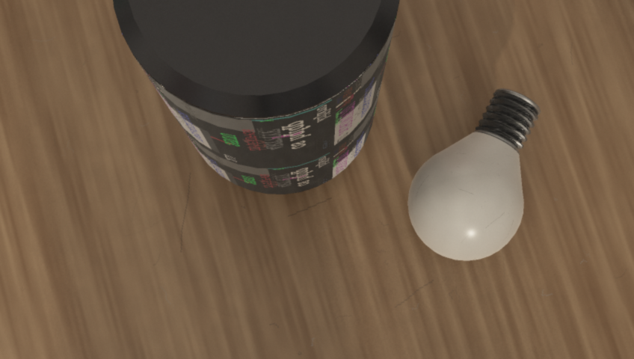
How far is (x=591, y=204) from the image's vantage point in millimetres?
326

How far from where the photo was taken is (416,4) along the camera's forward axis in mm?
338

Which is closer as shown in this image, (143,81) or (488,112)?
(488,112)

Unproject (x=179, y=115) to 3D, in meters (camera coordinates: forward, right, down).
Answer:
(0.243, -0.035, -0.016)

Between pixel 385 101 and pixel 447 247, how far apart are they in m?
0.062

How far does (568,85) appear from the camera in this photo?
0.333 metres

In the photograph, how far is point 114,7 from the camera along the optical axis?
8.45 inches

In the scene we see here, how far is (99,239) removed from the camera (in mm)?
325

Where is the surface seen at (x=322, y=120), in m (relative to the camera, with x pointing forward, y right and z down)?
(0.229, 0.001, -0.014)

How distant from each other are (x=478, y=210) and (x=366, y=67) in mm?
92

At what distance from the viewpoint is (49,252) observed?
0.324 meters

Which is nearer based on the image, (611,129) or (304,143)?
(304,143)

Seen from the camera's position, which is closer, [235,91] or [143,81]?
[235,91]

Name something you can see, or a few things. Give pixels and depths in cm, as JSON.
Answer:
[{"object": "bulb", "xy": [475, 184], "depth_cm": 29.0}]

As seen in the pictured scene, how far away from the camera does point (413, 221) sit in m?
0.303

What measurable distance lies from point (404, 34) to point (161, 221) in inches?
4.21

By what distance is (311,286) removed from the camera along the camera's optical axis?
0.322m

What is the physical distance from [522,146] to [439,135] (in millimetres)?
32
